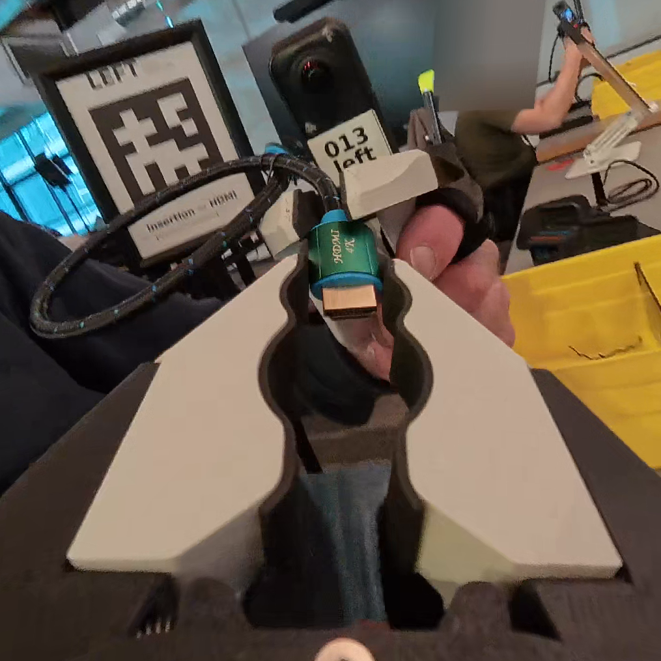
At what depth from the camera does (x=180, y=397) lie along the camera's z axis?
3.46 inches

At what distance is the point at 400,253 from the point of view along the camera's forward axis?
0.604 feet

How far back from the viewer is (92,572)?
64mm

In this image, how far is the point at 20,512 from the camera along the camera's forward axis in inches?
2.76

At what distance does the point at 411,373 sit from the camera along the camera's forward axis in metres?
0.10

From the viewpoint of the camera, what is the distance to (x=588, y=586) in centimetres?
6.2

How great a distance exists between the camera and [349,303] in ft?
0.45

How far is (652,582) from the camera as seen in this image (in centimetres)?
6.2

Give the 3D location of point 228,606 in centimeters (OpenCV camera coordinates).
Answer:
(-1.1, 3.0, 5.9)

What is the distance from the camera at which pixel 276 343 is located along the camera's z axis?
10.0 cm
